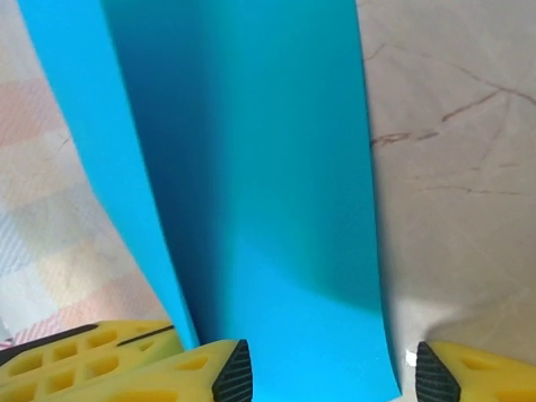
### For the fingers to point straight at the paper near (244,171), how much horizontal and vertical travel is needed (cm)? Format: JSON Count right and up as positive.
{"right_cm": -2.1, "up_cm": 3.3}

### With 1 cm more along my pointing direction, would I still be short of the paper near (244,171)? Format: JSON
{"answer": true}

